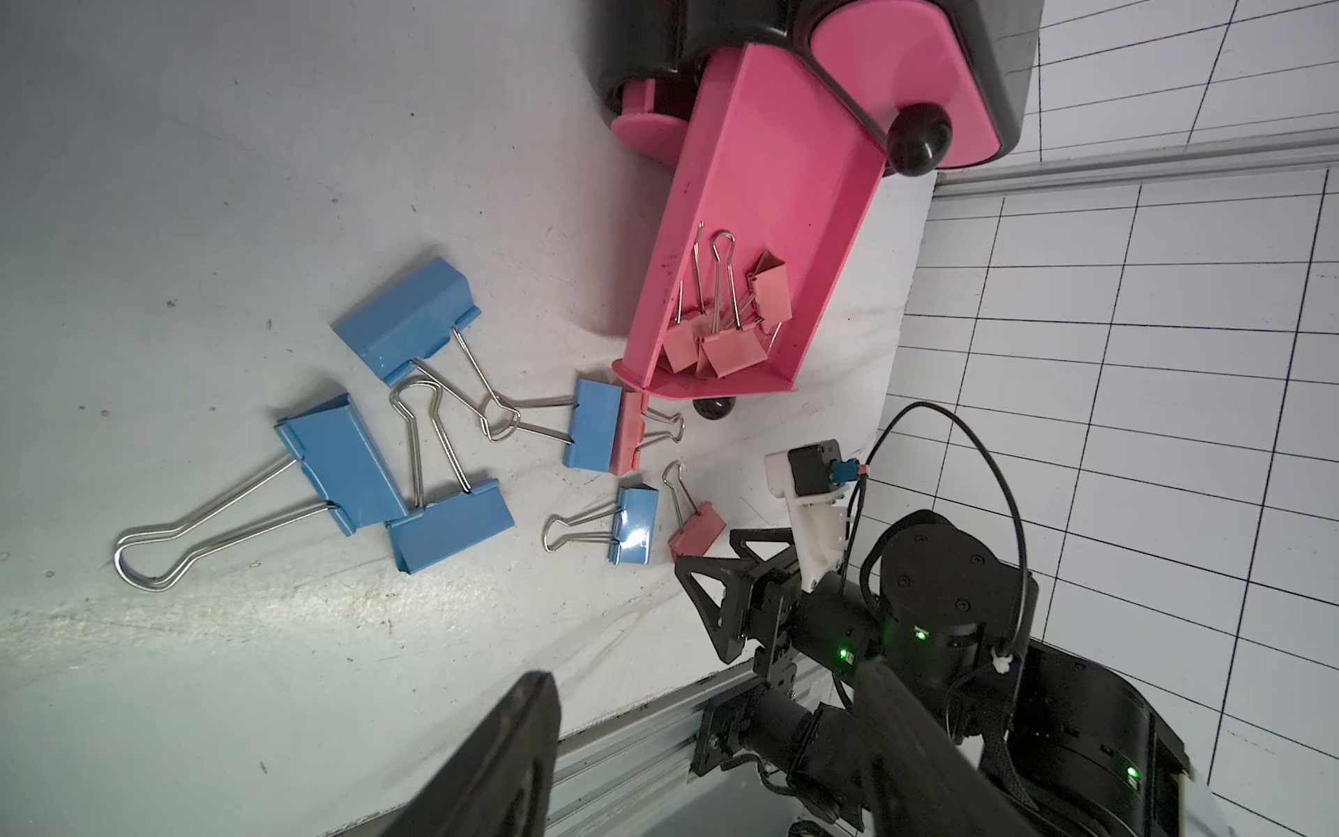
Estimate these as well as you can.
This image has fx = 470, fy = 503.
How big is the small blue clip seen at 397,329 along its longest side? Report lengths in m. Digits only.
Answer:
0.051
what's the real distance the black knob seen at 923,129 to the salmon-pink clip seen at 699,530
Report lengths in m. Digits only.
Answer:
0.300
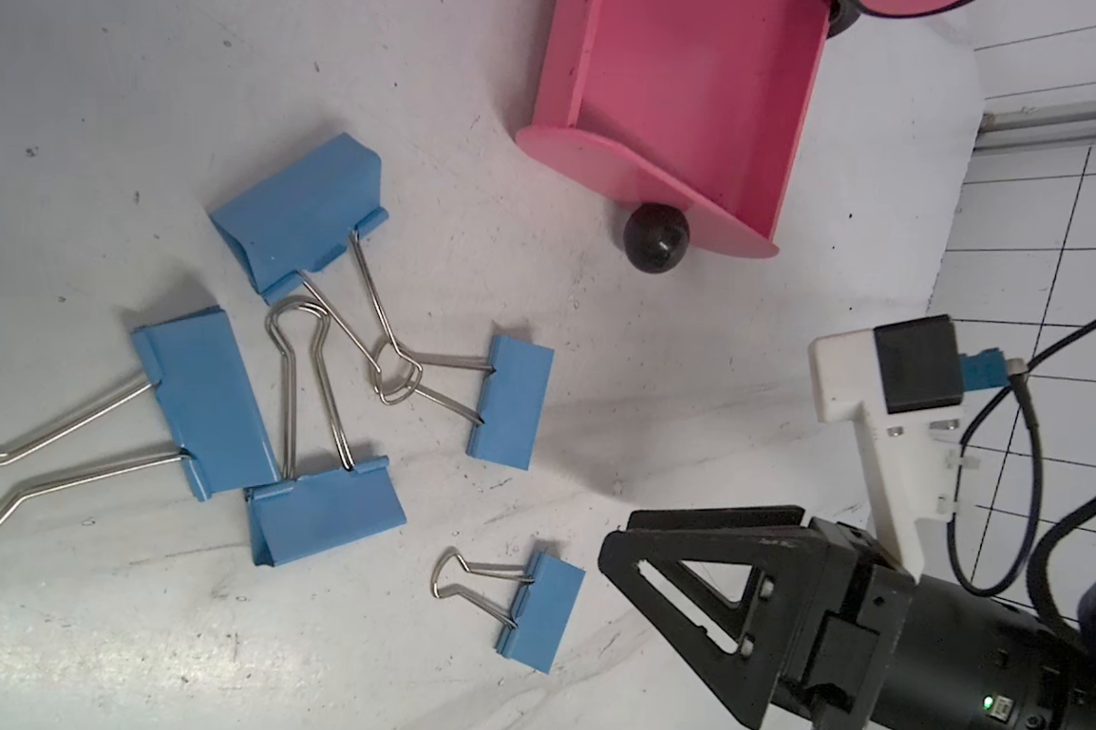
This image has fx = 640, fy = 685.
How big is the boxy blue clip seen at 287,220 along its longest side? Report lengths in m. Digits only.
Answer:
0.052
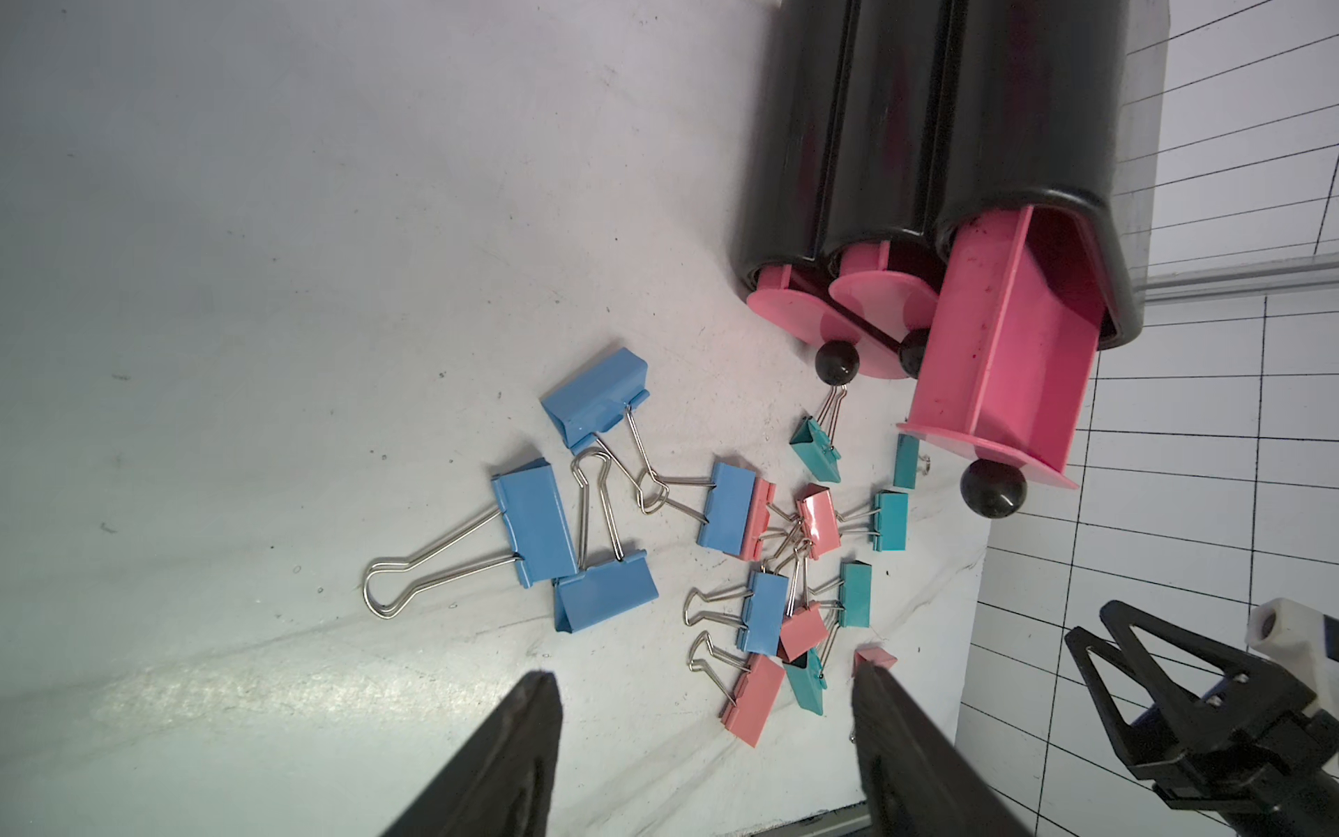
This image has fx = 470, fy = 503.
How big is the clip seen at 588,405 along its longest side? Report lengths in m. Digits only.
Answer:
0.054
